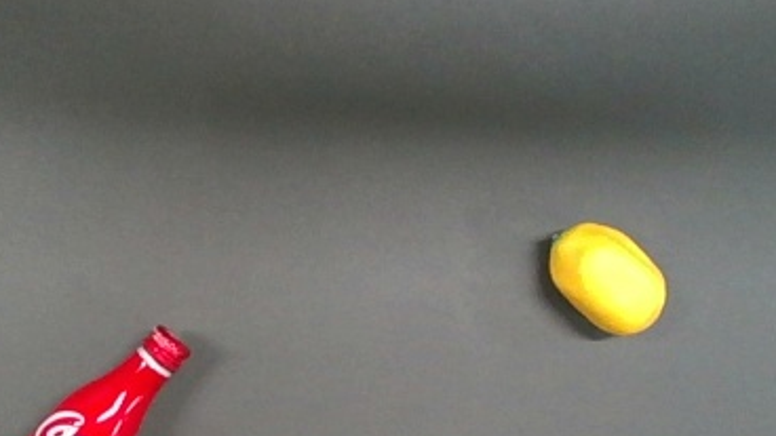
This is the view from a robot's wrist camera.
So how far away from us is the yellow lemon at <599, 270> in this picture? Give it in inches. 19.9 inches
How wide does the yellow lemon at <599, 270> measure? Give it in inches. 2.2 inches
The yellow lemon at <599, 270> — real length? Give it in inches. 3.1 inches
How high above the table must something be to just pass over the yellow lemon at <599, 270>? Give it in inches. 1.8 inches
